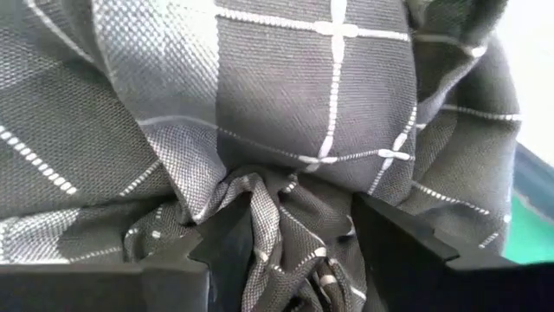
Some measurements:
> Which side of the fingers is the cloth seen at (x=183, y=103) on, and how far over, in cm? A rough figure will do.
Left: 4 cm
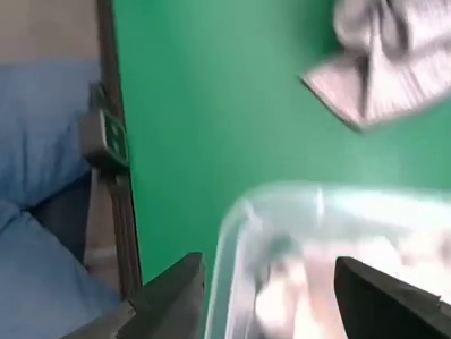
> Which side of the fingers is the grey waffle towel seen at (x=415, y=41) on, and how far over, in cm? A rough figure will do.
Right: 17 cm
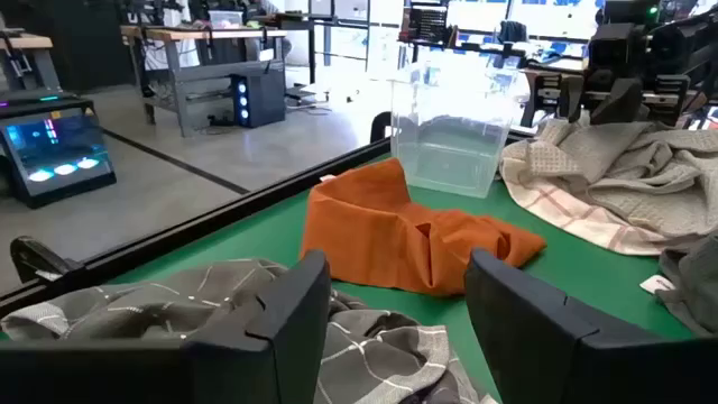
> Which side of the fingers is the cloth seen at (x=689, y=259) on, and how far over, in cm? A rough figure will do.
Right: 28 cm
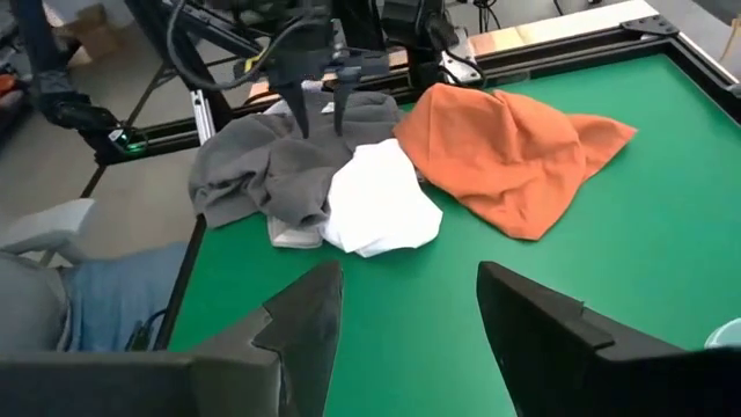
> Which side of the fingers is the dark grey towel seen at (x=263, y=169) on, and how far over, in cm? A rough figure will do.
Left: 16 cm
